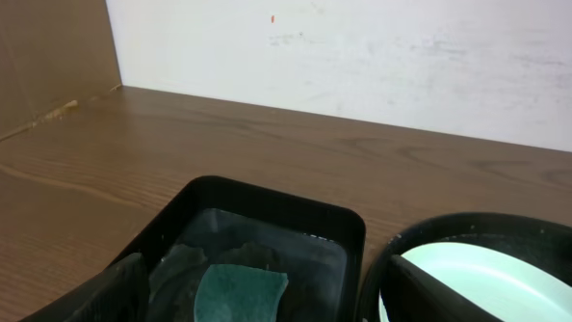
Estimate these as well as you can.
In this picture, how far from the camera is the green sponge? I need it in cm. 23.3
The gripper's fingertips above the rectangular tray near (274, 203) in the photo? no
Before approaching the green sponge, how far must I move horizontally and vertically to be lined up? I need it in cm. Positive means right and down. -2.1, 12.2
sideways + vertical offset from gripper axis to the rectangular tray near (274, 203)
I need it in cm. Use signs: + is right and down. 0.9, 11.7
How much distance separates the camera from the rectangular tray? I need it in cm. 33.5
